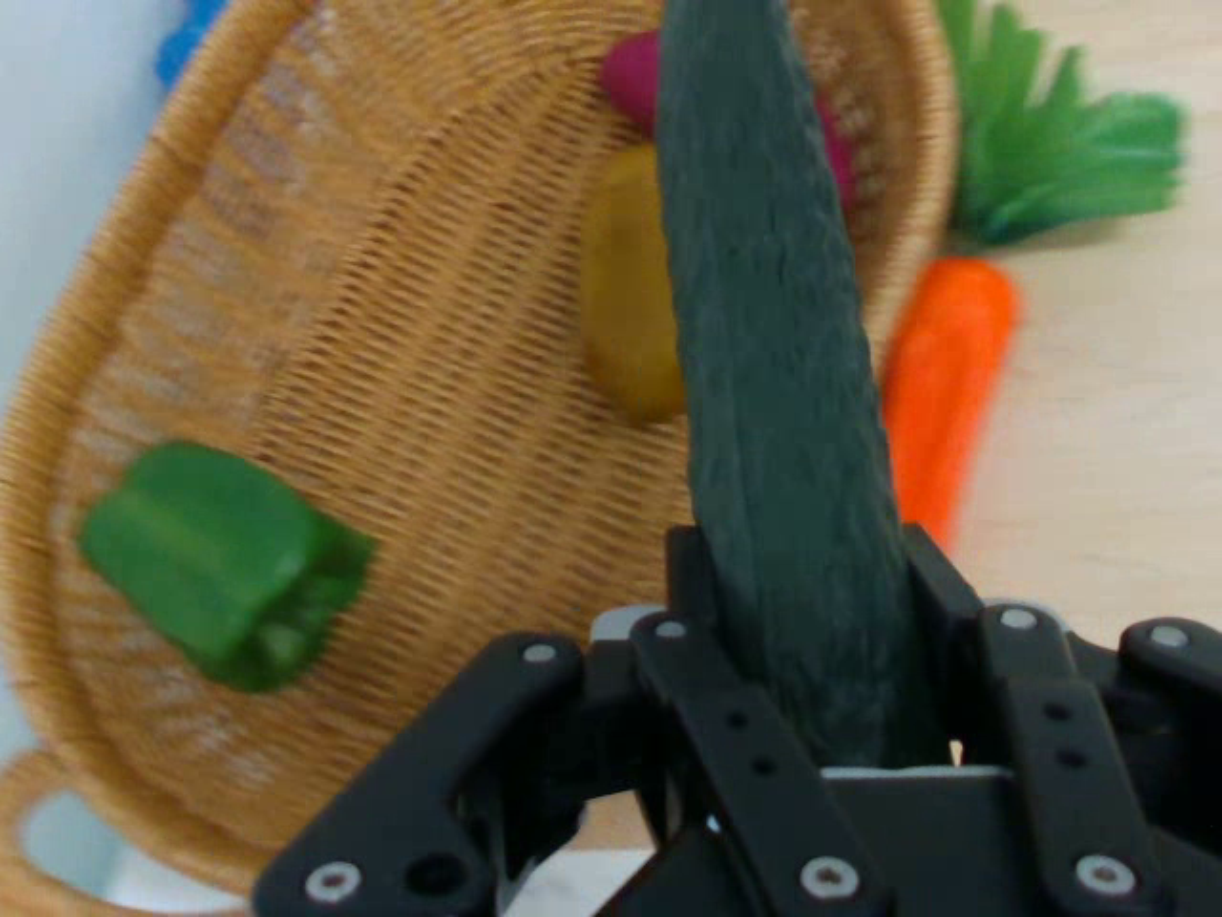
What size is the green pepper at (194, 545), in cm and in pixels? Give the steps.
Physical size ≈ 8.4 cm
Opposite edges: (111, 491), (329, 635)
Apparent size = sqrt((329 - 111)^2 + (635 - 491)^2) = 261 px
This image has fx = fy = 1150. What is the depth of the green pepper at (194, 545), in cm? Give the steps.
Depth = focal length * physical size / apparent size = 1150 * 8.4 / 261 = 37.0 cm
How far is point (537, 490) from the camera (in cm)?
40.7
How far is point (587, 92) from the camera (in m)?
0.450
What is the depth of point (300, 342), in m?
0.443
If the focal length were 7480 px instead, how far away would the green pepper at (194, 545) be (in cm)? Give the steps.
Depth = focal length * physical size / apparent size = 7480 * 8.4 / 261 = 240.7 cm
